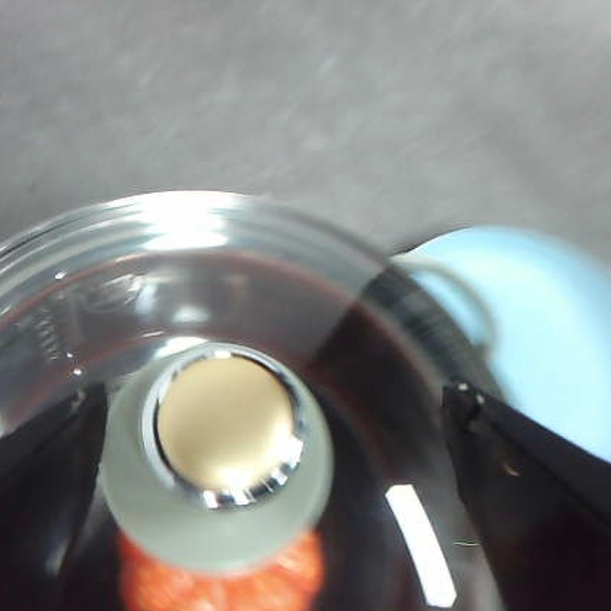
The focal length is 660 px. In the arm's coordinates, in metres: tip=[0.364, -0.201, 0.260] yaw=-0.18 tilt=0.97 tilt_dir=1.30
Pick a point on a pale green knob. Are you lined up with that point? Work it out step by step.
Pale green knob: pixel (220, 449)
Spot straight below the gripper: (250, 487)
Error right in the picture ≈ -0.009 m
Error up in the picture ≈ 0.010 m
Picture right, in the arm's axes = (cos(yaw), sin(yaw)) = (cos(-0.18), sin(-0.18)) = (0.984, -0.179)
Picture up, in the arm's axes = (-sin(yaw), cos(yaw)) = (0.179, 0.984)
Move = error right · picture right + error up · picture up = -0.009 · (0.984, -0.179) + 0.010 · (0.179, 0.984) = (-0.007, 0.011) m
Goal = tip + move = (0.364, -0.201) + (-0.007, 0.011) = (0.357, -0.190) m
Distance to move = √((-0.007)² + 0.011²) = 0.013 m
Lined up (within 0.02 m)? 0.013 < 0.02, so yes
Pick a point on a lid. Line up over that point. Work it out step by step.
Lid: pixel (76, 327)
Spot straight below the gripper: (250, 487)
Error right in the picture ≈ -0.067 m
Error up in the picture ≈ 0.080 m
Picture right, in the arm's axes = (cos(yaw), sin(yaw)) = (cos(-0.18), sin(-0.18)) = (0.984, -0.179)
Picture up, in the arm's axes = (-sin(yaw), cos(yaw)) = (0.179, 0.984)
Move = error right · picture right + error up · picture up = -0.067 · (0.984, -0.179) + 0.080 · (0.179, 0.984) = (-0.052, 0.091) m
Goal = tip + move = (0.364, -0.201) + (-0.052, 0.091) = (0.312, -0.110) m
Distance to move = √((-0.052)² + 0.091²) = 0.105 m
Lined up before moving (within 0.02 m)? 0.105 ≥ 0.02, so no
